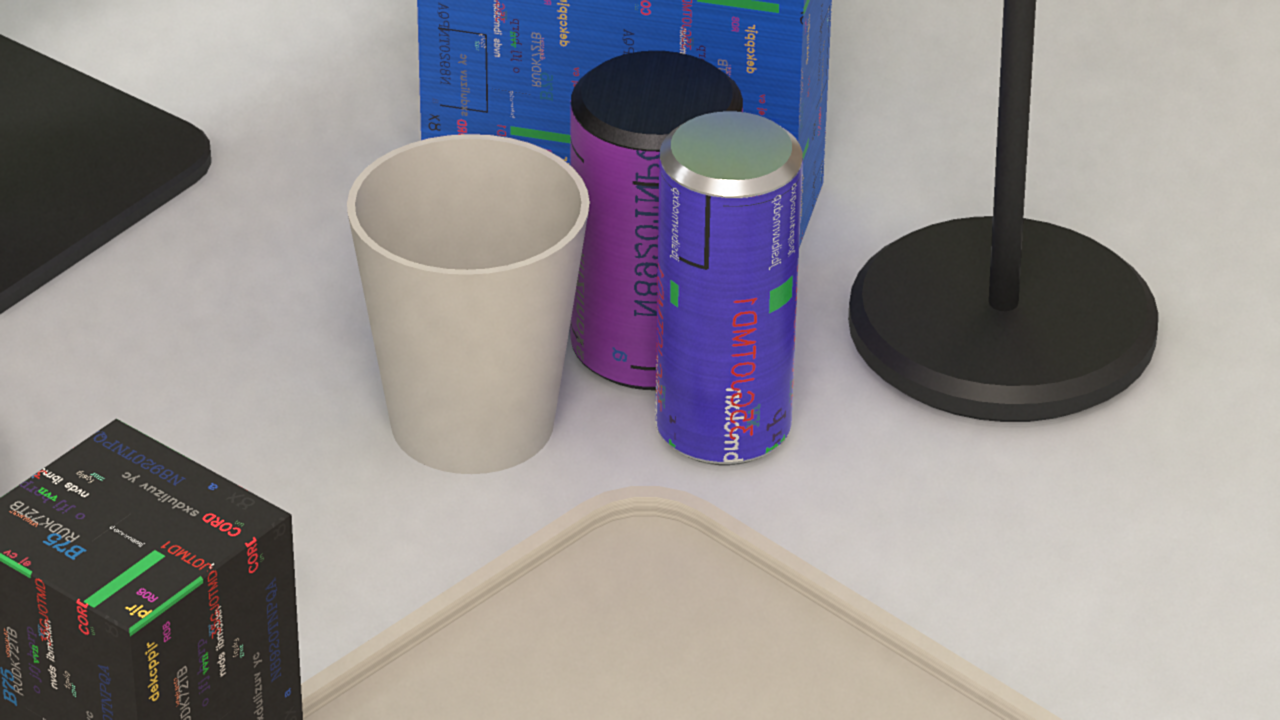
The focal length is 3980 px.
Taking depth into account, the can at pixel (727, 286) and the cup at pixel (474, 325) are 0.1 metres apart.
From where the picture was taken, the can at pixel (727, 286) is about 1.5 metres away.
The vector from the surface at (48, 699) to the surface at (794, 541) has a length of 0.4 metres.
In terms of distance to the camera, between the cup at pixel (474, 325) and the surface at (245, 707) the larger belongs to the cup at pixel (474, 325).
The range from the camera to the surface at (806, 21) is 1.6 metres.
Of the two, the surface at (48, 699) and the surface at (759, 63), the one nearest the camera is the surface at (48, 699).
